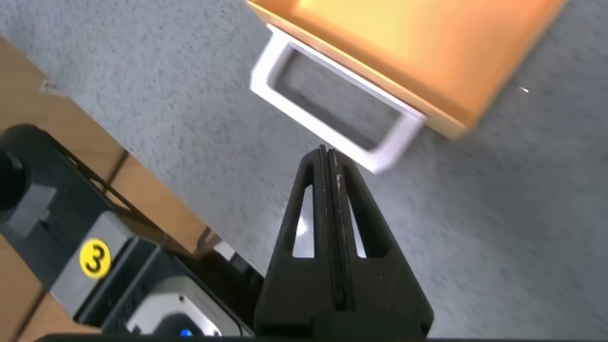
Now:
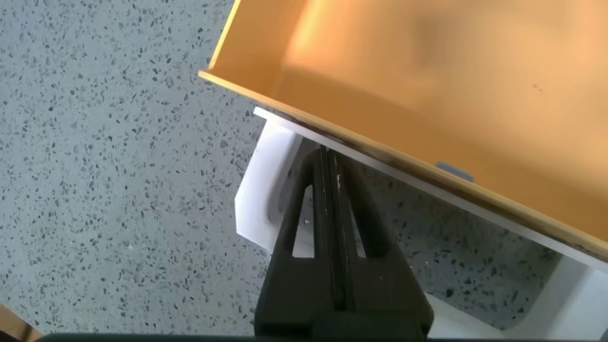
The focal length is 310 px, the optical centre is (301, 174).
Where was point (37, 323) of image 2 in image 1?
[132, 150]
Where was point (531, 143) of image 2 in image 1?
[409, 67]
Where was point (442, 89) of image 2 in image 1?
[370, 35]
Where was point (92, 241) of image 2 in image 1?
[170, 105]
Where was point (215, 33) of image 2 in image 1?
out of view
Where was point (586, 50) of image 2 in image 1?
[443, 21]
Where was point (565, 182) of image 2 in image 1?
[421, 88]
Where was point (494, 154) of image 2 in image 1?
[389, 70]
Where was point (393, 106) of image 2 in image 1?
[343, 41]
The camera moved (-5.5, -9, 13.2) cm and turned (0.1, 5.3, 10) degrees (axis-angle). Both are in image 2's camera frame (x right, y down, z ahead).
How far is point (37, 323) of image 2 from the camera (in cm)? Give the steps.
In image 1: (132, 150)
Lens distortion: small
With the camera's turn undone = (132, 150) rotated by (-0.1, -5.3, -10) degrees = (91, 183)
Disparity in y = 183 - 323 = -140 px
Pixels from centre = 183 - 174 = 9 px
Depth = (focal length * move down - pixels from centre * move ahead) / disparity = (310 * (-9) - 9 * 13.2) / (-140) = (-2790 - 118.8) / (-140) = -2908.8 / (-140) = 20.8 cm
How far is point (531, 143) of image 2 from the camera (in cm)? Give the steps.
In image 1: (409, 67)
Lens distortion: small
With the camera's turn undone = (409, 67) rotated by (-0.1, -5.3, -10) degrees = (358, 56)
Disparity in x = 358 - 531 = -173 px
Pixels from centre = 358 - 301 = 57 px
Depth = (focal length * move right - pixels from centre * move ahead) / disparity = (310 * (-5.5) - 57 * 13.2) / (-173) = (-1705 - 752.4) / (-173) = -2457.4 / (-173) = 14.2 cm
